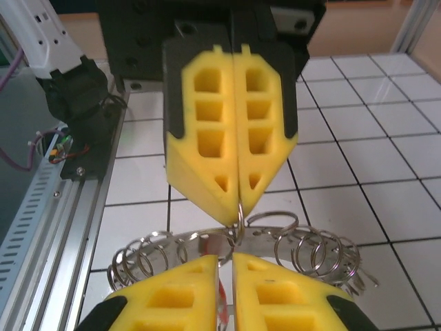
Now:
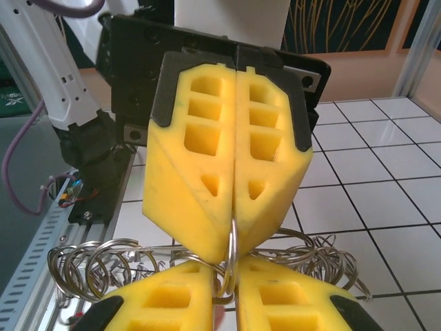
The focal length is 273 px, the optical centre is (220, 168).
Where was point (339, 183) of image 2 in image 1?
[333, 140]
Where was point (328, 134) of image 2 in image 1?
[324, 90]
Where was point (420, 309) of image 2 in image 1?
[403, 255]
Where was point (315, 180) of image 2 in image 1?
[310, 136]
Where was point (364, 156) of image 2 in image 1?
[359, 113]
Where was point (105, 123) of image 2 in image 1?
[92, 72]
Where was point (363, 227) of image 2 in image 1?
[355, 182]
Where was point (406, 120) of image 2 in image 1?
[403, 77]
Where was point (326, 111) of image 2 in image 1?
[323, 66]
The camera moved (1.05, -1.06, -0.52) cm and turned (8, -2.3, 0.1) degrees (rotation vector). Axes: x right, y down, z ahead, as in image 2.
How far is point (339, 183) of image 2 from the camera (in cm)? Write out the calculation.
Same point in image 1: (333, 140)
Lens distortion: small
Corrected for the turn = (333, 140) rotated by (-8, 2.3, -0.1) degrees = (345, 178)
Parallax in x = 345 - 339 = 6 px, too small to triangulate
Depth ≈ 49.5 cm
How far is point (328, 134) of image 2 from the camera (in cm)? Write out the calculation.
Same point in image 1: (324, 90)
Lens distortion: small
Corrected for the turn = (324, 90) rotated by (-8, 2.3, -0.1) degrees = (333, 129)
Parallax in x = 333 - 328 = 5 px, too small to triangulate
Depth ≈ 61.5 cm
